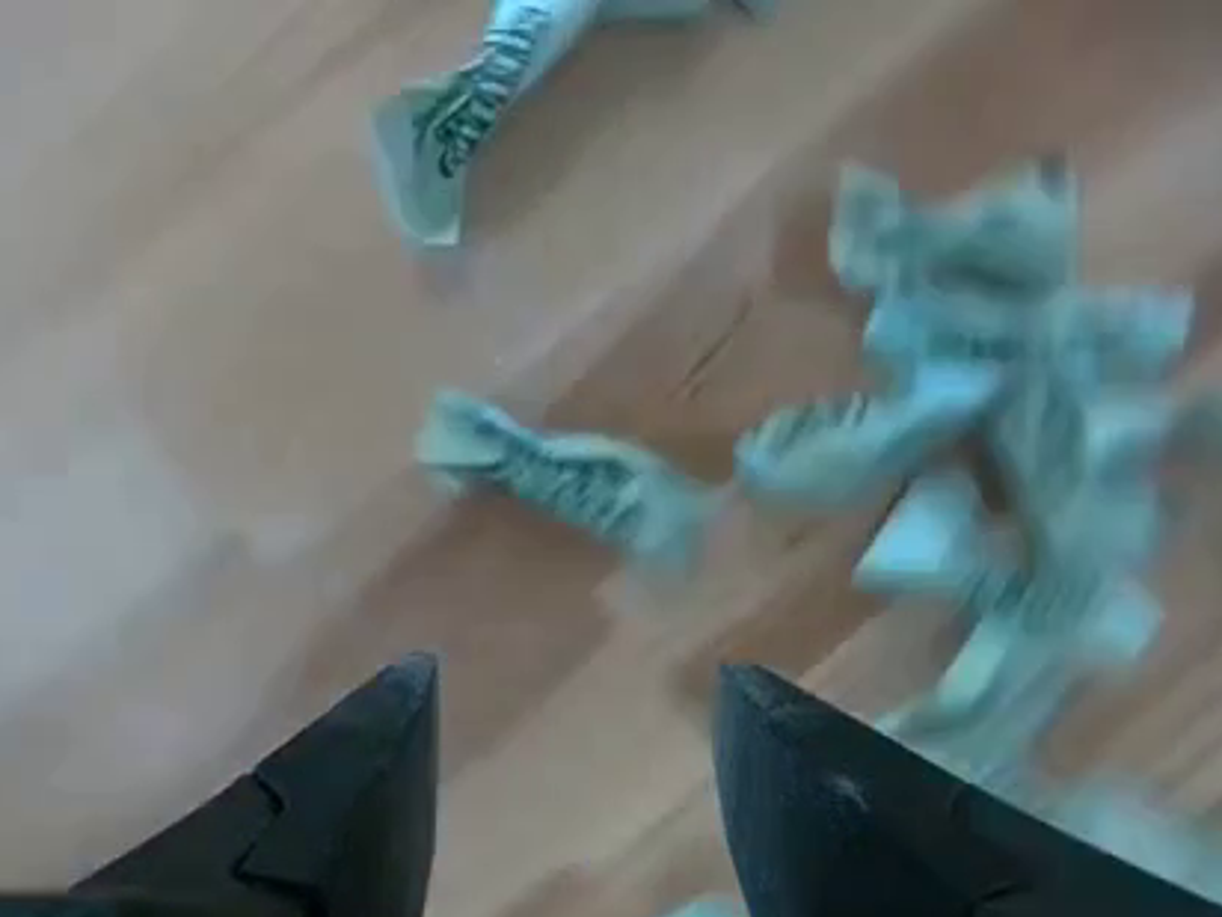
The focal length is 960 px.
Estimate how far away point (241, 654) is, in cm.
19.6
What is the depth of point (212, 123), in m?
0.179
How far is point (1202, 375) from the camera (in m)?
0.204
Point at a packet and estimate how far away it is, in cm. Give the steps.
Location: (567, 485)
Edge pixels: (432, 413), (703, 532)
Span in the image = sqrt((703 - 432)**2 + (532 - 413)**2) = 296 px
Real span ~ 6.1 cm
Depth = focal length * real span / span in the image = 960 * 6.1 / 296 = 19.8 cm
